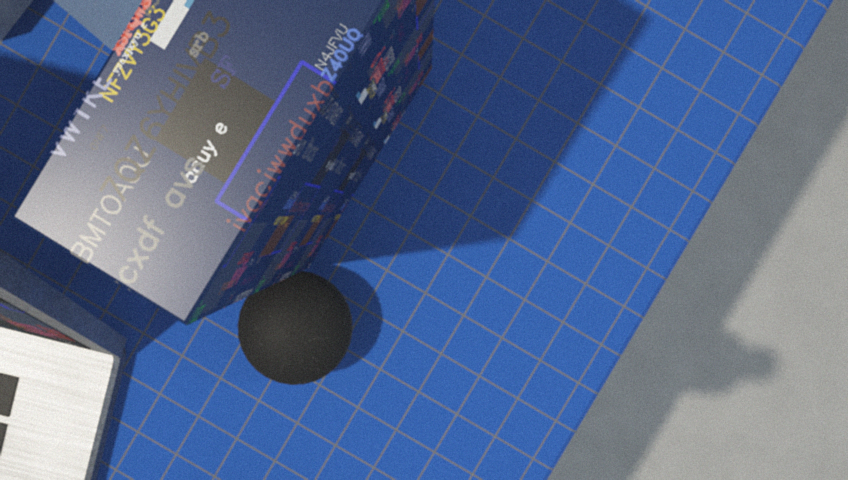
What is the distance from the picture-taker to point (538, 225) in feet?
1.235

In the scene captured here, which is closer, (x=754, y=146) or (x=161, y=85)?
(x=161, y=85)

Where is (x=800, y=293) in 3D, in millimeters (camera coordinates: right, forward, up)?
(519, 1293, -74)

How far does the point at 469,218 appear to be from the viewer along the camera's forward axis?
0.376 m

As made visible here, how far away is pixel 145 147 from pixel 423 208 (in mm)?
201

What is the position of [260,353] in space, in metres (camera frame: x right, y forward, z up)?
(-0.059, 0.339, -0.041)

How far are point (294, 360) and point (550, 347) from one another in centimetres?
10.6

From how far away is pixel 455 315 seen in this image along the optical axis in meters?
0.378

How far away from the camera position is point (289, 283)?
0.343 m

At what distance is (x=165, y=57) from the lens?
0.597 feet

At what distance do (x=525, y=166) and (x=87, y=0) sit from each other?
177 millimetres

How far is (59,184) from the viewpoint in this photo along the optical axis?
18.3 cm

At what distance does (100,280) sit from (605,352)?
20.5cm

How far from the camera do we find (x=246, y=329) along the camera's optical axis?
342 millimetres

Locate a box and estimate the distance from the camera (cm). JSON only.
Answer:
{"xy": [227, 142], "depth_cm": 18.2}

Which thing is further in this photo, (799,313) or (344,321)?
(799,313)

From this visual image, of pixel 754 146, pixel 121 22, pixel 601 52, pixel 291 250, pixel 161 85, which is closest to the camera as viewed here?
pixel 161 85

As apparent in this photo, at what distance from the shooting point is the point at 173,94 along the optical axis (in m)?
0.182
